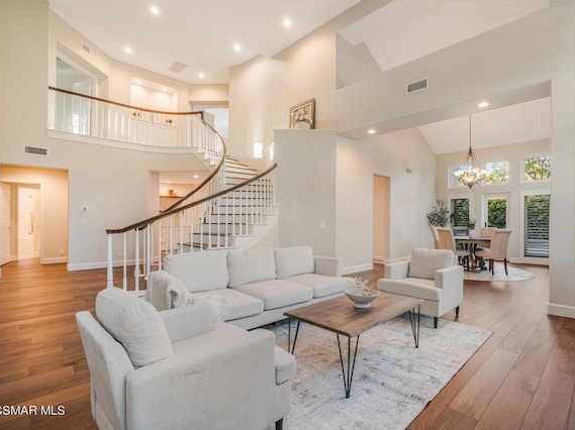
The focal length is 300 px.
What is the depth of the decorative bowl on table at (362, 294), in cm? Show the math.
Edges: (350, 283), (372, 302)
True size ≈ 26.3 cm
Size in the image = √((372 - 350)² + (302 - 283)²) = 29 px
Distance = focal length × true size / size in the image = 300 × 26.3 / 29 = 272.1 cm
